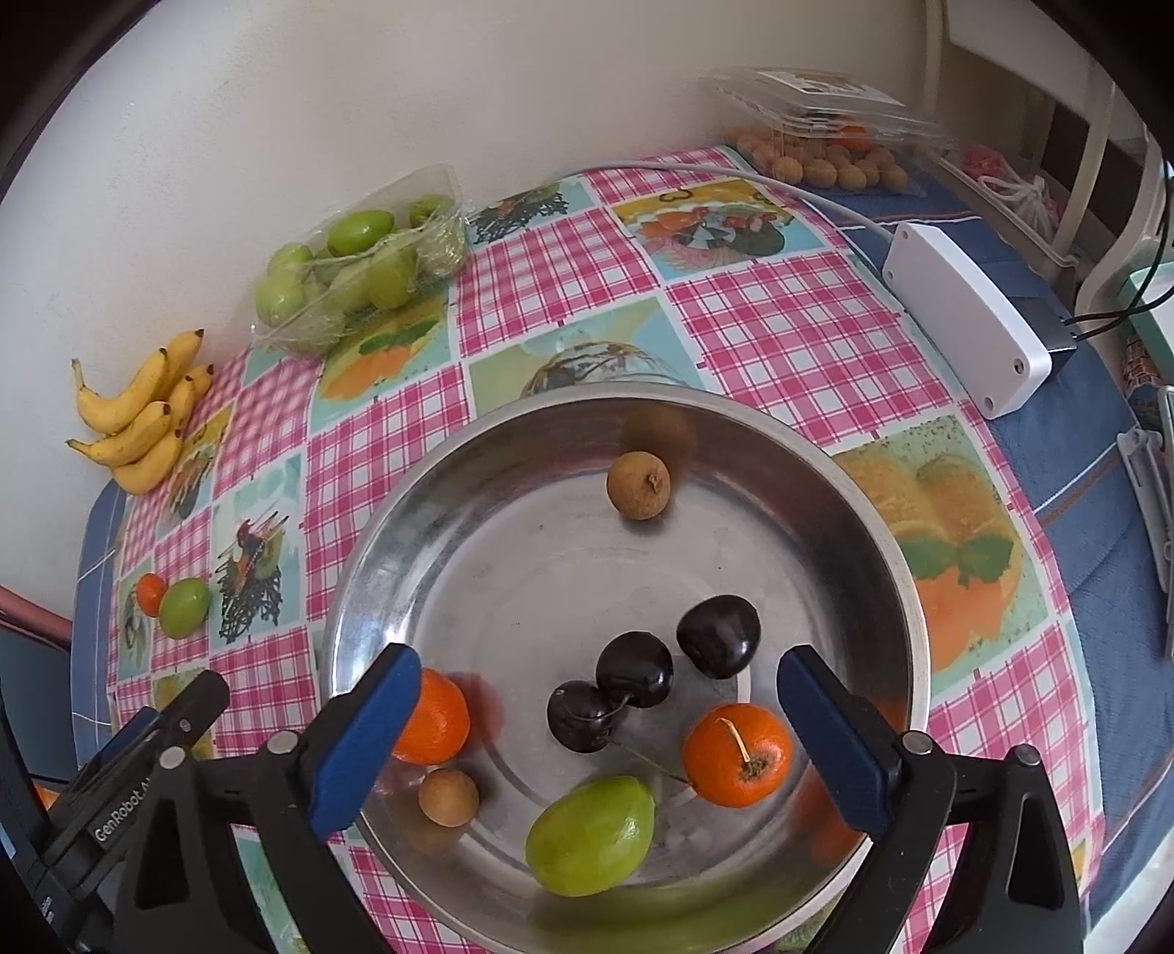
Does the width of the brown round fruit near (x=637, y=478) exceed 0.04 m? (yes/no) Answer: no
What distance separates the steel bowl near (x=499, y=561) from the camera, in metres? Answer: about 0.198 m
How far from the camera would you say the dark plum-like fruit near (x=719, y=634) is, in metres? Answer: about 0.146 m
